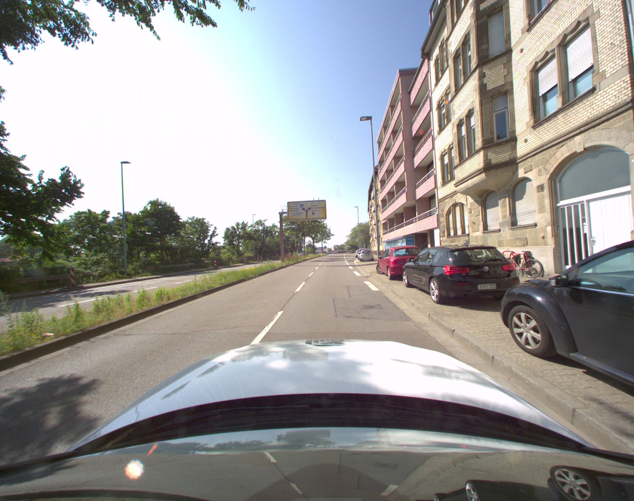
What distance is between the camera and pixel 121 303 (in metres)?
6.74

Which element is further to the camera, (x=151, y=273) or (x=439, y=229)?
(x=151, y=273)

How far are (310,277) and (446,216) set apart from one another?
31.5 feet

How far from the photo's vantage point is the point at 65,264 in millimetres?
17195

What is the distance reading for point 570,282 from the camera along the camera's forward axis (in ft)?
8.47

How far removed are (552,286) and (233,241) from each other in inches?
1885

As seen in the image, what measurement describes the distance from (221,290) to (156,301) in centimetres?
302

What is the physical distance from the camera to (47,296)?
1181 centimetres

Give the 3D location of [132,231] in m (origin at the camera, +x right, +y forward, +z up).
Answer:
(-20.38, 25.61, 1.92)

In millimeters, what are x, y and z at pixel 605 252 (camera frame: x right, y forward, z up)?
(2728, 2282, -28)

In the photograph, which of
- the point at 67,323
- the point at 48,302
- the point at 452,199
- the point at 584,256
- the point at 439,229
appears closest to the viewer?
the point at 584,256

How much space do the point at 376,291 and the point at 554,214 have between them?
6.37 meters

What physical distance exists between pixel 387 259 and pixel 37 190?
19.9 meters

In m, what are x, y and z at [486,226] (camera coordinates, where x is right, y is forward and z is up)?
(8.01, 11.54, 1.09)

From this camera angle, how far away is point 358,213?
48.3 m

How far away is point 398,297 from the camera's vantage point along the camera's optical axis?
296 inches

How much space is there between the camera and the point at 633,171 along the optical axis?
5.66 m

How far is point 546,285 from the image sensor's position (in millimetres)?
2633

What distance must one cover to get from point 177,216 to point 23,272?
1482 centimetres

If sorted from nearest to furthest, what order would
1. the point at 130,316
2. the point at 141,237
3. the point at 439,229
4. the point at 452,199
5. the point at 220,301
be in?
the point at 130,316 → the point at 220,301 → the point at 452,199 → the point at 439,229 → the point at 141,237

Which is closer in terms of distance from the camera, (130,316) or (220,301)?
(130,316)

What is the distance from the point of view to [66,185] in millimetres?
15149

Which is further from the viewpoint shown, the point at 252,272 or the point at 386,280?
the point at 252,272
